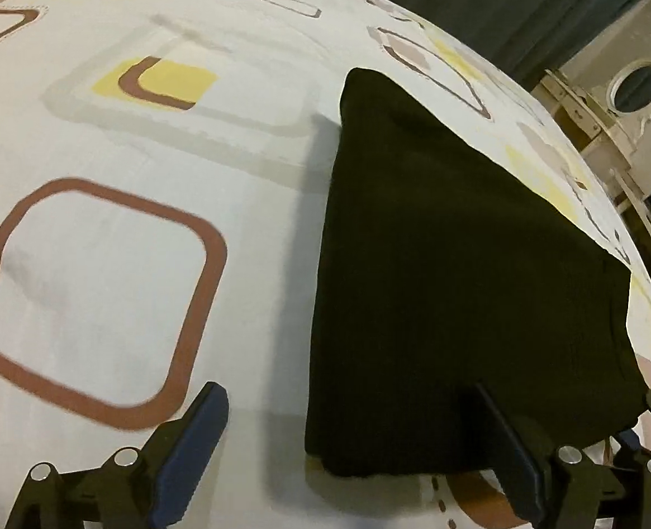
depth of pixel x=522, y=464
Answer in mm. I'd estimate 66 millimeters.
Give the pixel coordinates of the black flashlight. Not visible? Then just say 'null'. null
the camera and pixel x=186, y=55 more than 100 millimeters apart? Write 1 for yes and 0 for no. 1
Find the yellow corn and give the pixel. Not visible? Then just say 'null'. null
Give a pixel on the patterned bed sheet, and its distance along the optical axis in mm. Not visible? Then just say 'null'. x=94, y=267, 118 millimeters
